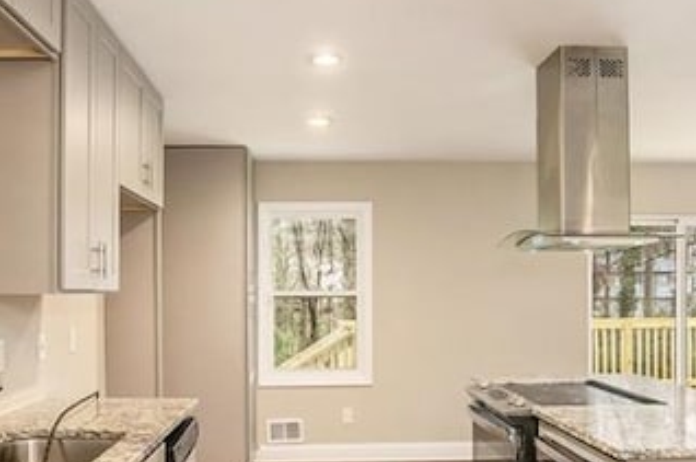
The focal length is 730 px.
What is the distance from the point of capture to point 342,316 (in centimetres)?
618

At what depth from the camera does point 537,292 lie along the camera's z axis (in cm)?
618

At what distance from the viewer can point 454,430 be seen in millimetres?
6053

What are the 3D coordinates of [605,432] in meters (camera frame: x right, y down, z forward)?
(0.87, 0.68, 2.42)

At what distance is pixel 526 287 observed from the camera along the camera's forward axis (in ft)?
20.3

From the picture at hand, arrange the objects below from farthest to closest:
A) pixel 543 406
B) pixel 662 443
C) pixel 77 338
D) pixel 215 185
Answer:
pixel 215 185, pixel 77 338, pixel 543 406, pixel 662 443

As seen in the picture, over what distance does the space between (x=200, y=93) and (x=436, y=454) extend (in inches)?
142

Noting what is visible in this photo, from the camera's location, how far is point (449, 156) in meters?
6.02

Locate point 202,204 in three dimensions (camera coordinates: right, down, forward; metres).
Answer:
(-1.07, -0.18, 5.43)

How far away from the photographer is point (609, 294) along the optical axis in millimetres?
6314

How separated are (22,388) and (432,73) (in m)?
2.39

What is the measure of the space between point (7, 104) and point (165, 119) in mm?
2178

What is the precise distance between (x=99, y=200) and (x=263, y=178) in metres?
3.28

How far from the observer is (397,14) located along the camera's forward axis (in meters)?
2.95

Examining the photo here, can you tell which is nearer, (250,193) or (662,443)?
(662,443)

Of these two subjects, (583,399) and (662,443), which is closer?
(662,443)

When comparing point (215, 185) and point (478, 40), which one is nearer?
point (478, 40)

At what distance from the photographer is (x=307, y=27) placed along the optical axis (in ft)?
10.1

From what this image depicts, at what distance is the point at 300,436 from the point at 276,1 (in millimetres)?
4096

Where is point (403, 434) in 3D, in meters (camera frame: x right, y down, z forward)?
(0.47, 1.72, 6.04)

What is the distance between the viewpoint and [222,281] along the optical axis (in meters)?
5.37

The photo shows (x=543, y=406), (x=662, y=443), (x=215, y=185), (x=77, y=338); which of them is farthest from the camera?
(x=215, y=185)

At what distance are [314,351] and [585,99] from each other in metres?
3.49
